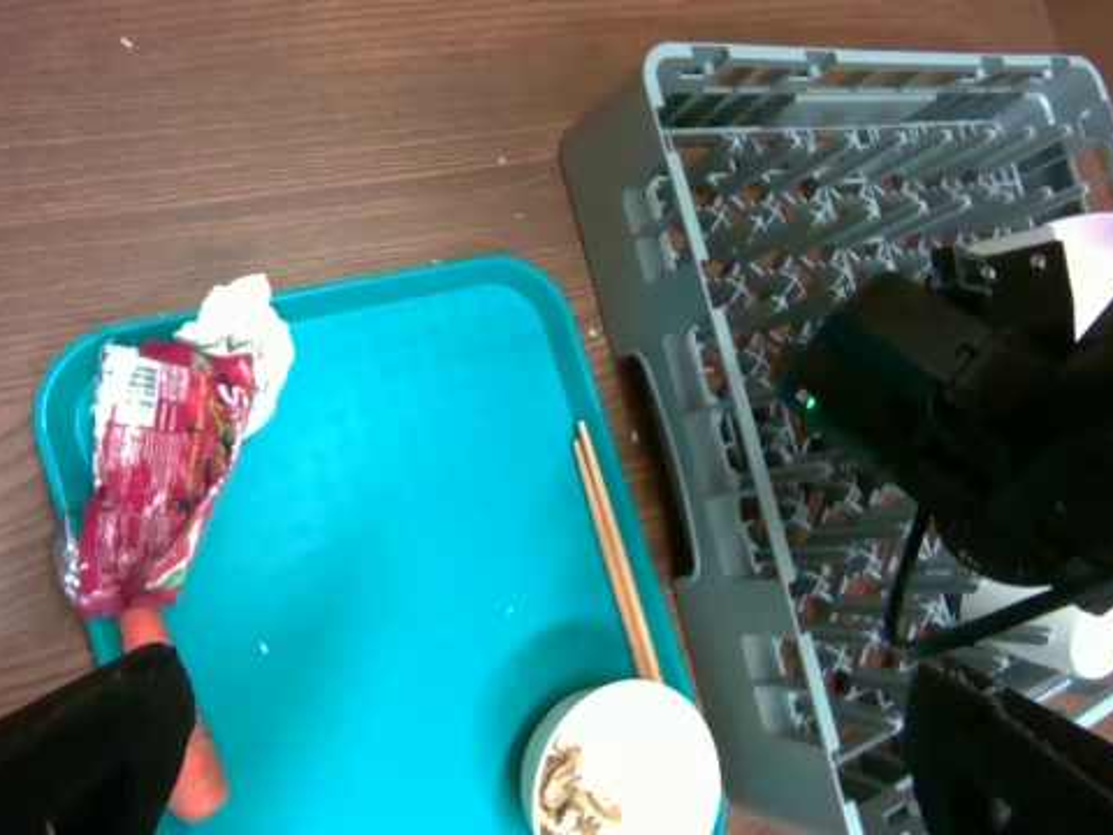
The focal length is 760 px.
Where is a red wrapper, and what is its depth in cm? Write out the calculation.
Location: (172, 390)
Opposite edges: (148, 605), (182, 345)
Apparent size = √((182 - 148)² + (605 - 345)²) = 262 px
Physical size ≈ 12.8 cm
Distance from the camera = focal length × physical size / apparent size = 760 × 12.8 / 262 = 37.1 cm
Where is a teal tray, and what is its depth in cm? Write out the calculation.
Location: (399, 567)
Opposite edges: (189, 581), (638, 531)
Apparent size = √((638 - 189)² + (581 - 531)²) = 452 px
Physical size ≈ 26.5 cm
Distance from the camera = focal length × physical size / apparent size = 760 × 26.5 / 452 = 44.6 cm
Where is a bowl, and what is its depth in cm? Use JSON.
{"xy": [631, 727], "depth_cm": 45.2}
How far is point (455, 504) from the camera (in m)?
0.45
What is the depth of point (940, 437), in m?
0.28
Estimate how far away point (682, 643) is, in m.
0.51
